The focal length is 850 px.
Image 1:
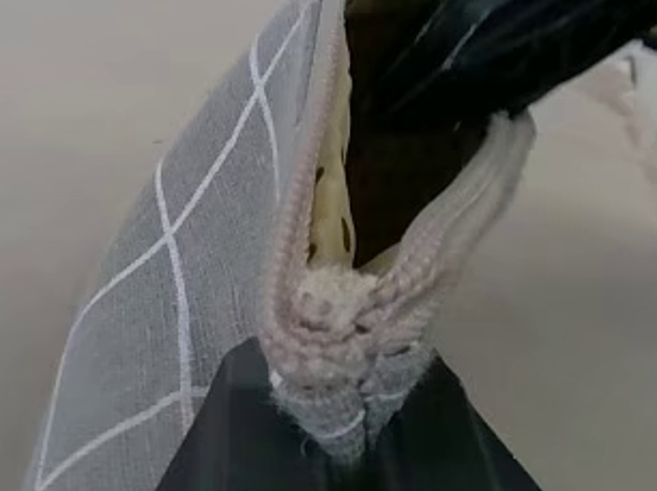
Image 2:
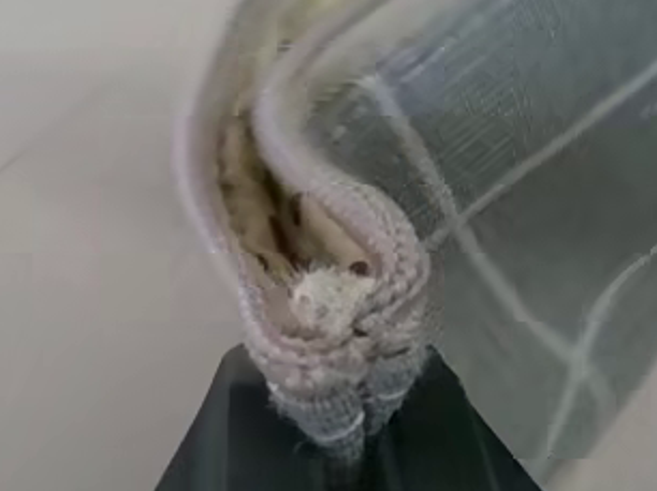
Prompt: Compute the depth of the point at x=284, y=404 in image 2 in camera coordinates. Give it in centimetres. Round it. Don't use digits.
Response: Seven centimetres

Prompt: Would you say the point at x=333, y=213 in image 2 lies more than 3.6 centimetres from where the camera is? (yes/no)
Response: Yes

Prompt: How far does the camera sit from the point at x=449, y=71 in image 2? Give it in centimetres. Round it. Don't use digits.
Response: Ten centimetres

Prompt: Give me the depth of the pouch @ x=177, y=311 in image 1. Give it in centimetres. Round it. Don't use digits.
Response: Twelve centimetres

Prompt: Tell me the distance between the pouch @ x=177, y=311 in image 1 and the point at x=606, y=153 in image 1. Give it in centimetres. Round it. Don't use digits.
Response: Forty centimetres

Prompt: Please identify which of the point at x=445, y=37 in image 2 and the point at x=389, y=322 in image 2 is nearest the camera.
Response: The point at x=389, y=322 in image 2

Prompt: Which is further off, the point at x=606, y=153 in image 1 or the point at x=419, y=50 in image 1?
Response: The point at x=606, y=153 in image 1

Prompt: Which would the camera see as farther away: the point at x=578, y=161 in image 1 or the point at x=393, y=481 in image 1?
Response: The point at x=578, y=161 in image 1

